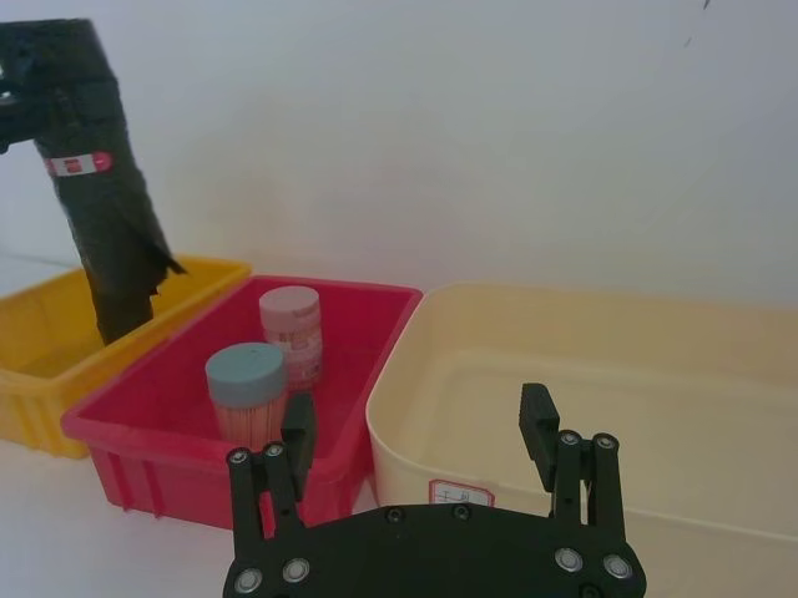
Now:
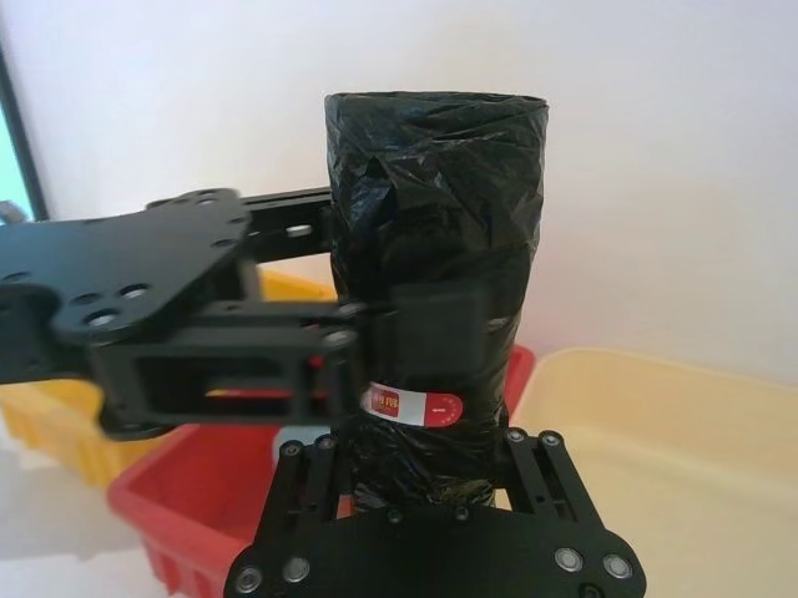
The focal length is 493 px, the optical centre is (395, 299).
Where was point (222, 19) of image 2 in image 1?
[116, 21]
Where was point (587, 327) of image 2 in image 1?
[468, 271]
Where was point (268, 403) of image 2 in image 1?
moved
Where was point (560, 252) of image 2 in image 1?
[438, 209]
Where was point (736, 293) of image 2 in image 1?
[571, 226]
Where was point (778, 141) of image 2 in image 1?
[581, 105]
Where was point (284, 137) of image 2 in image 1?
[187, 130]
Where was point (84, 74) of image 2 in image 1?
out of view
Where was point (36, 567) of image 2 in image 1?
out of view
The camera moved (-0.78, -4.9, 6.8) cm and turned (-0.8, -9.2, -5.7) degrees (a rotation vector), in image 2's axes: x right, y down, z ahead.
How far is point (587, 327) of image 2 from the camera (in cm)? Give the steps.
Match in image 1: (468, 271)
Lens distortion: small
Without the rotation = (468, 271) rotated by (0.8, 9.2, 5.7) degrees = (554, 275)
Parallax in y = 275 - 327 = -52 px
Pixels from centre = 275 - 299 = -24 px
Depth = (focal length * move down - pixels from centre * move ahead) / parallax = (493 * (-4.9) - (-24) * 6.8) / (-52) = (-2415.7 - (-163.2)) / (-52) = -2252.5 / (-52) = 43.3 cm
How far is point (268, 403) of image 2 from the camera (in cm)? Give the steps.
Match in image 1: it moved, so can't triangulate
Estimated depth ≈ 9.4 cm
